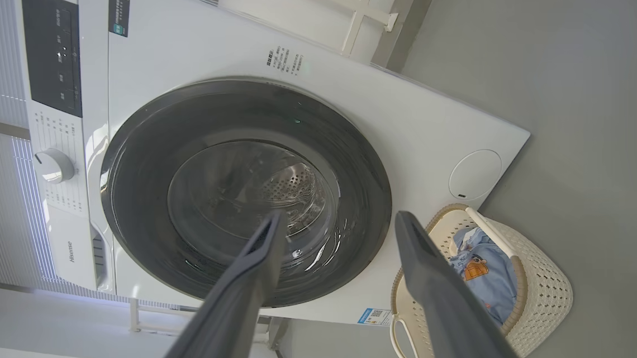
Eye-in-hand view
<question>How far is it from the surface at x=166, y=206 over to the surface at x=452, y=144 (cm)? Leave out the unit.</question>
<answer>49.7</answer>
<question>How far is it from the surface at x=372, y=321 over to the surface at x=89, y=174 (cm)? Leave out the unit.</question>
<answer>66.9</answer>
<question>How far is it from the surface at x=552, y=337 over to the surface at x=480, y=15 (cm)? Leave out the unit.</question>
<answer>76.4</answer>
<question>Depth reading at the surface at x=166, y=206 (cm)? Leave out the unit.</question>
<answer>47.9</answer>
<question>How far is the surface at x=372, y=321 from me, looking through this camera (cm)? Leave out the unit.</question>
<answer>69.8</answer>
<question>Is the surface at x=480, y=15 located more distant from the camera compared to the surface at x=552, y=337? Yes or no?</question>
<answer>Yes.</answer>
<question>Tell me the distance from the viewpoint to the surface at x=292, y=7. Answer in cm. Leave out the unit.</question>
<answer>101.2</answer>
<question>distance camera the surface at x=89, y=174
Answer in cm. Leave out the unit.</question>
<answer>44.1</answer>
